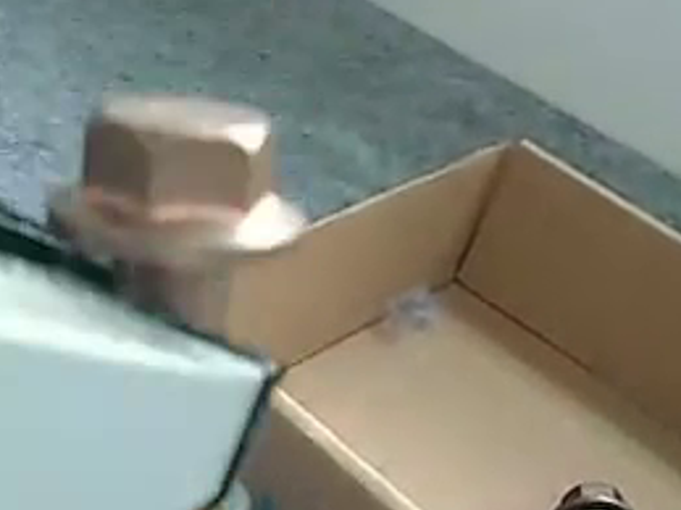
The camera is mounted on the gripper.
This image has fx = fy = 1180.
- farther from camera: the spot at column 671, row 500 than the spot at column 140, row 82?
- no
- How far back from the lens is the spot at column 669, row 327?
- around 33.7 cm
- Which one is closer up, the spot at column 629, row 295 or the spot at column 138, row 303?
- the spot at column 138, row 303
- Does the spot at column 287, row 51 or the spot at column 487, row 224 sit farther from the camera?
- the spot at column 287, row 51
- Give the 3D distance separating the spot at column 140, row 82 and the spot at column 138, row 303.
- around 34.5 cm
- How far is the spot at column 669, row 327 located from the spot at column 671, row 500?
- around 4.8 cm
